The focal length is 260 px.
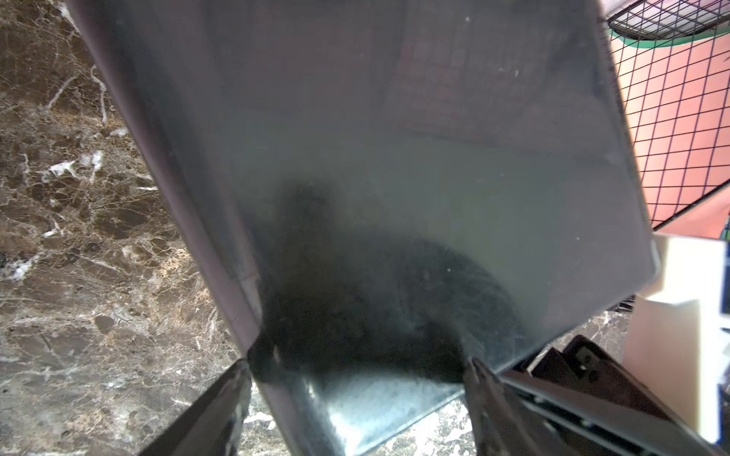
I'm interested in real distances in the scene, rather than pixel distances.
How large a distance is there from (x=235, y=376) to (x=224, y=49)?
3.96 inches

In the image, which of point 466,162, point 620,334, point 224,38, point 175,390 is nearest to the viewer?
point 224,38

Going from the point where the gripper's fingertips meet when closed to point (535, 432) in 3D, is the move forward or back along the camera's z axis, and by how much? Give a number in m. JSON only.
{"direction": "back", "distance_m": 0.030}

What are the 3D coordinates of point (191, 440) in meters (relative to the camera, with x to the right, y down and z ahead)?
(-0.038, 0.046, 0.059)

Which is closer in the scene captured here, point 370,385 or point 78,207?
point 370,385

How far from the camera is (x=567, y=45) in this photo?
117mm

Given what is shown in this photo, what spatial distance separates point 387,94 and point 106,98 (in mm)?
263

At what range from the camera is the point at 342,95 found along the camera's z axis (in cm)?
9.6

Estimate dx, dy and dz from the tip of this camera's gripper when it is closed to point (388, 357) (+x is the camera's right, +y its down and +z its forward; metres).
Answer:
(0.012, -0.004, 0.002)

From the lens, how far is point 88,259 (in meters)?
0.231

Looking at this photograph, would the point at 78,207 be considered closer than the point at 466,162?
No

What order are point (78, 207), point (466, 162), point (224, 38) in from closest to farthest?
point (224, 38) → point (466, 162) → point (78, 207)

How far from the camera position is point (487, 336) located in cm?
10.8

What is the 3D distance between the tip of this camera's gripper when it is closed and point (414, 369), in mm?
23

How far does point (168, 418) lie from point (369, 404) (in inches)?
10.94

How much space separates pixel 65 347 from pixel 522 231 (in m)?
0.379

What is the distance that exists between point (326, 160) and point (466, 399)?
0.328 feet

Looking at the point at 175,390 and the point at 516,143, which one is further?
the point at 175,390

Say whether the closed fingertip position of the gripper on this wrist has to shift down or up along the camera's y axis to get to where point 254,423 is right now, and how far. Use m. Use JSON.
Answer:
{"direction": "down", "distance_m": 0.144}

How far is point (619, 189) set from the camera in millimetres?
125

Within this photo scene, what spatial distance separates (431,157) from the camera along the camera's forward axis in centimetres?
10.4

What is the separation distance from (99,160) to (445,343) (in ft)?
0.999

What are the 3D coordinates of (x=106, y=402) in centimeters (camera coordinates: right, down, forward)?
(-24.2, 15.8, 24.7)

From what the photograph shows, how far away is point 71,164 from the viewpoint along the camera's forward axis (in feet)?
0.725

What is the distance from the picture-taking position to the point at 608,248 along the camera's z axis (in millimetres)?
125

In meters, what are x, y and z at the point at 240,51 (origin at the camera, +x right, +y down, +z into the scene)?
(-0.040, -0.057, 0.088)

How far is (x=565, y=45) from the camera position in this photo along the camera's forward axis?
0.117 metres
